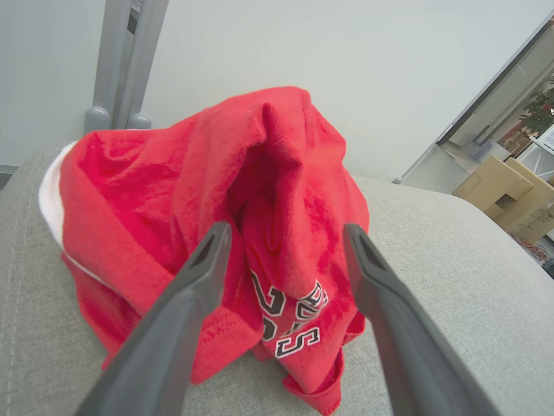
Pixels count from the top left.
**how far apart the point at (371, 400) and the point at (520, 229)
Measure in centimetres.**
Roughly 272.1 centimetres.

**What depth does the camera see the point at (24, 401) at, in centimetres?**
Estimated at 12.3 centimetres.

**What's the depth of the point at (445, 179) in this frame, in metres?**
2.674 metres.

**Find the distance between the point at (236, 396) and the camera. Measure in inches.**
Maybe 6.3 inches.

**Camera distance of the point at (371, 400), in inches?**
Somewhere near 7.4 inches.

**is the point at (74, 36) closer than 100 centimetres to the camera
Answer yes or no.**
Yes.

